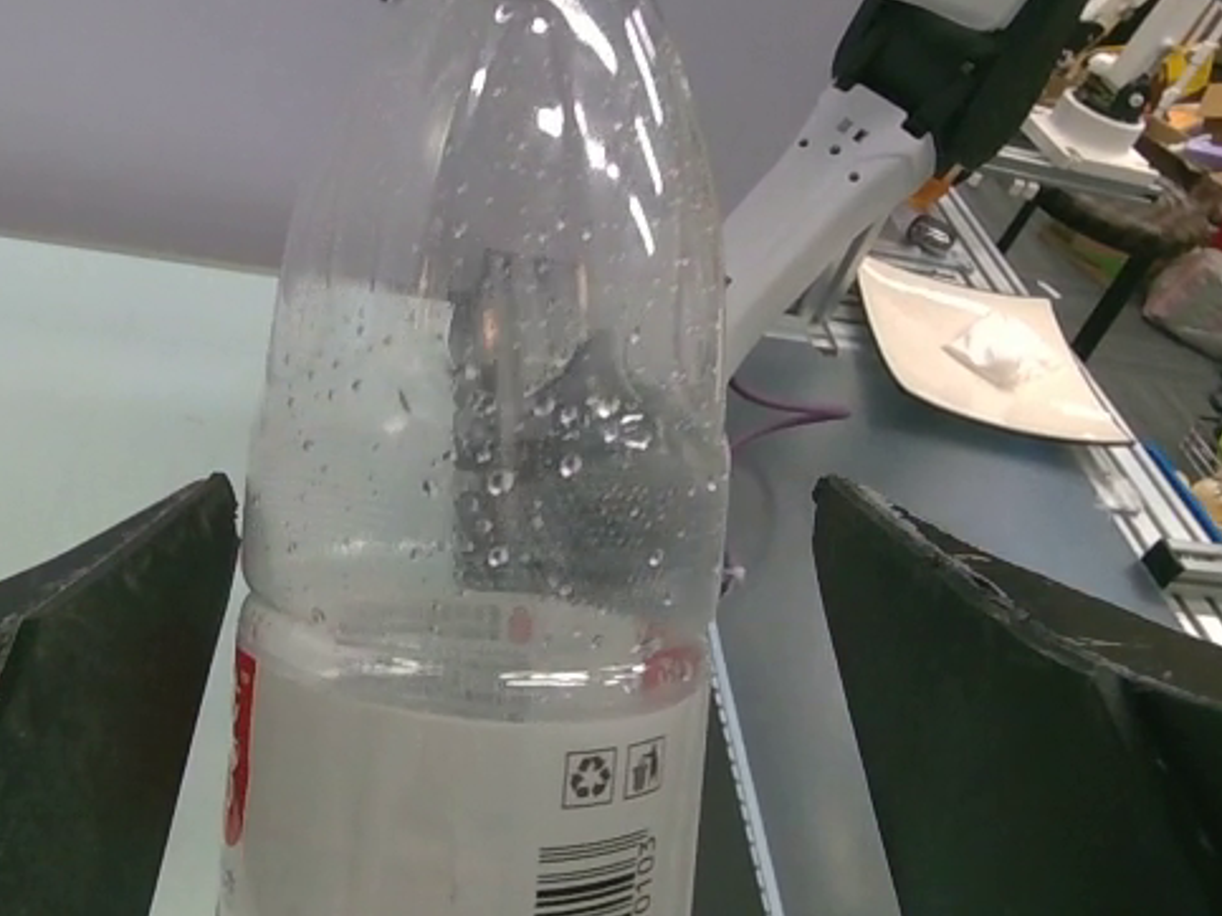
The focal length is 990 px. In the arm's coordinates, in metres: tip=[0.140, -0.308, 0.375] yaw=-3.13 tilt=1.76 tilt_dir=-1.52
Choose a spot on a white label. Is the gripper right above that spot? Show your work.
White label: at (449, 836)
Spot straight below the gripper: (520, 504)
Gap right in the image ≈ -0.008 m
Gap up in the image ≈ -0.053 m
Image right, in the arm's axes = (cos(yaw), sin(yaw)) = (cos(-3.13), sin(-3.13)) = (-1.000, -0.012)
Image up, in the arm's axes = (-sin(yaw), cos(yaw)) = (0.012, -1.000)
Move = gap right × image right + gap up × image up = -0.008 × (-1.000, -0.012) + (-0.053) × (0.012, -1.000) = (0.007, 0.053) m
Target = tip + move = (0.140, -0.308) + (0.007, 0.053) = (0.147, -0.255) m
Length of the move = √(0.007² + 0.053²) = 0.053 m
Lined up (within 0.02 m)? 0.053 ≥ 0.02, so no
